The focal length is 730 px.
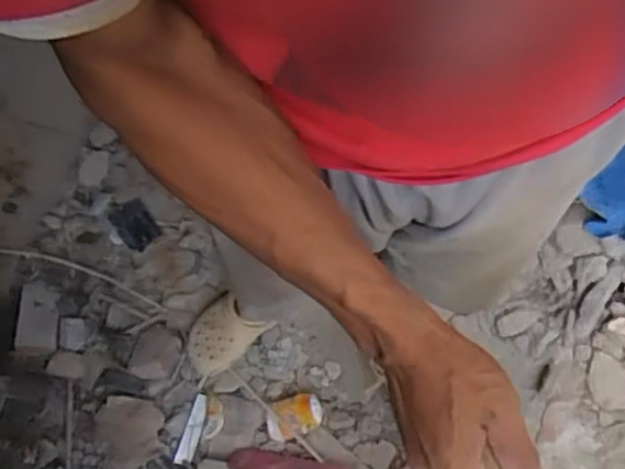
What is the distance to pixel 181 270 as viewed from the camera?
1.527 meters

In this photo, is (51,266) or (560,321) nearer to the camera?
(560,321)

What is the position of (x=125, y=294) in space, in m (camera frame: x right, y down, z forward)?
(-0.405, 0.132, 1.570)

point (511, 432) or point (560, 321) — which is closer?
point (511, 432)

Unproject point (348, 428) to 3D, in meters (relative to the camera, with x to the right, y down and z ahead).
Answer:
(0.068, 0.367, 1.349)

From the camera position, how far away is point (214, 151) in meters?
0.416

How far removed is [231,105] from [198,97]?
21mm

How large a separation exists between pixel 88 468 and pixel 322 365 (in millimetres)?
509

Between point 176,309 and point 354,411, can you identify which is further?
point 176,309

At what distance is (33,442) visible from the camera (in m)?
1.460

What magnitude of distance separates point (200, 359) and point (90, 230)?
44.1cm

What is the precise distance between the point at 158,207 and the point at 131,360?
0.352m

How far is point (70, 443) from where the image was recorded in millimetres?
1445

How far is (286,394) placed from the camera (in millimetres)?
1388

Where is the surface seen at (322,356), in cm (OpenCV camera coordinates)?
(1.9, 24.1, 141.7)

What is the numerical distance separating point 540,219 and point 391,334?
317mm

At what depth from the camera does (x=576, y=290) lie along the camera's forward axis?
137.7cm

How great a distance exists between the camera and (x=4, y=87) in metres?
1.650

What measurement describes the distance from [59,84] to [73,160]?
176mm

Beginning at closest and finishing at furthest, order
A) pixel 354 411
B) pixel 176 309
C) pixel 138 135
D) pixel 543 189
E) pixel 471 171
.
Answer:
pixel 138 135
pixel 471 171
pixel 543 189
pixel 354 411
pixel 176 309

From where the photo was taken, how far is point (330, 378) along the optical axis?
1.396 m

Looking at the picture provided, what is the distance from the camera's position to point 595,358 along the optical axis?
133.2 centimetres

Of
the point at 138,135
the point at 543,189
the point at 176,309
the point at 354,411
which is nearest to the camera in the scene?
the point at 138,135
